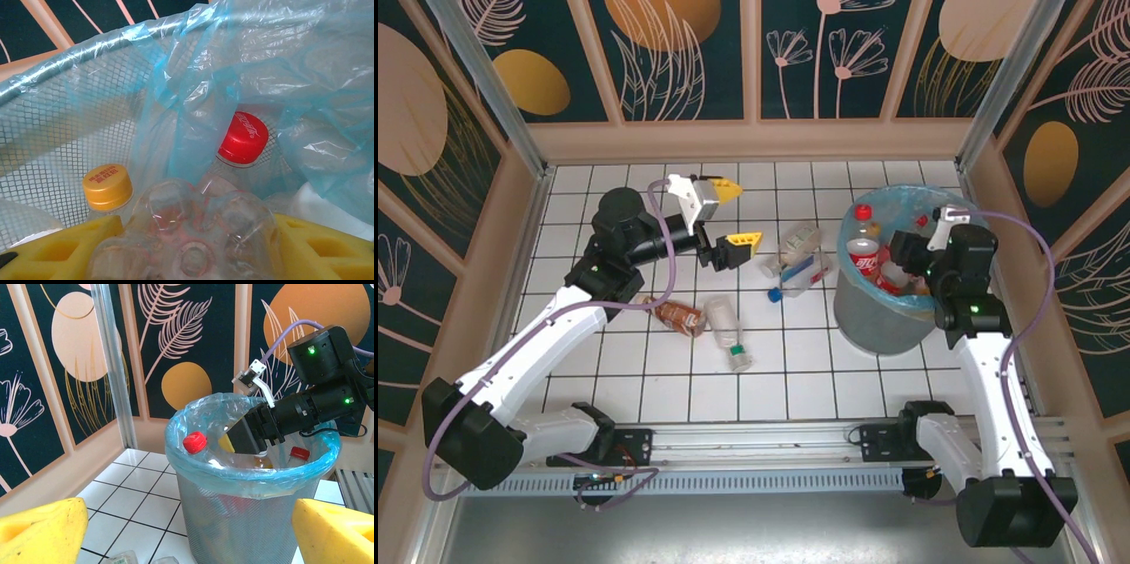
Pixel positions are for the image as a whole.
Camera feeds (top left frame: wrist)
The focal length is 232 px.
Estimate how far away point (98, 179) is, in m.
0.14
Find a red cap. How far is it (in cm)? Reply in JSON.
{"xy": [242, 137], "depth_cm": 12.5}
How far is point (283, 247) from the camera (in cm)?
7.4
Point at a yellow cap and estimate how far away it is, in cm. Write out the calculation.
Position in the image: (107, 186)
Edges: (100, 165), (115, 208)
Span in the image = √((115 − 100)² + (208 − 165)²) = 46 px
Real span ≈ 3.0 cm
Distance from the camera = focal length × real span / span in the image = 232 × 3.0 / 46 = 15.1 cm
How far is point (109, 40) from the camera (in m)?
0.12
